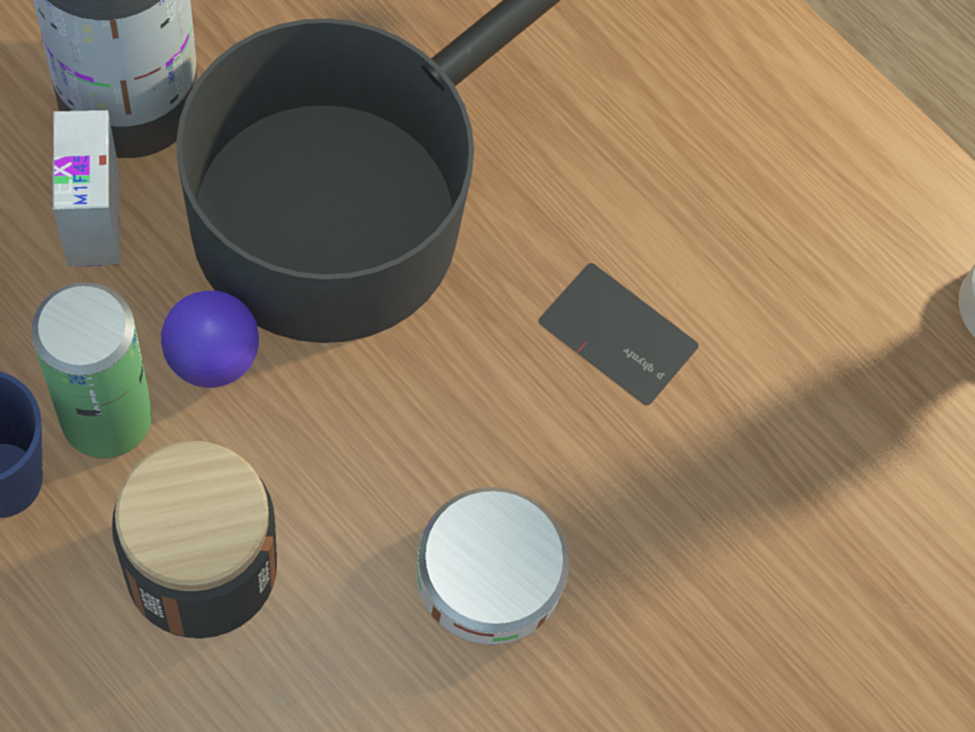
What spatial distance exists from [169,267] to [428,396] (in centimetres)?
17.7

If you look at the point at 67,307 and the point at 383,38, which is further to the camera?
the point at 383,38

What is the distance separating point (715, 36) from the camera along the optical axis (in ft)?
4.151

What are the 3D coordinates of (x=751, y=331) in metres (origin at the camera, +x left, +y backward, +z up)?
(-0.163, -1.184, 0.021)

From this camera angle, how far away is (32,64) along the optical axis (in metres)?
1.213

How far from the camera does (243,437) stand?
1129 mm

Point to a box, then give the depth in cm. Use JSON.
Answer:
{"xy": [86, 188], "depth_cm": 109.7}

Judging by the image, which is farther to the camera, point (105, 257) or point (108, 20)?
point (105, 257)

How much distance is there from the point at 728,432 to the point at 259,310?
29.0cm

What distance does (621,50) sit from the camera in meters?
1.255

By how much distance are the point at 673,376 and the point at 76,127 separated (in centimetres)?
38.3

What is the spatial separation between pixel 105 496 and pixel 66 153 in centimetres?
19.8

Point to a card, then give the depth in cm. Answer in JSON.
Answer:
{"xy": [619, 334], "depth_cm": 117.5}

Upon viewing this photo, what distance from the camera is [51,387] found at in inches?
40.68

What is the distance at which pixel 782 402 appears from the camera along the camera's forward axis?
45.96 inches

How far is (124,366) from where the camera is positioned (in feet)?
3.327

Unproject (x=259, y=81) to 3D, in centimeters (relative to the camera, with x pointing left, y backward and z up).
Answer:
(13.8, -116.8, 17.3)

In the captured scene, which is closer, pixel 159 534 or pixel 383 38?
pixel 159 534

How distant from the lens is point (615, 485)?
1.137m
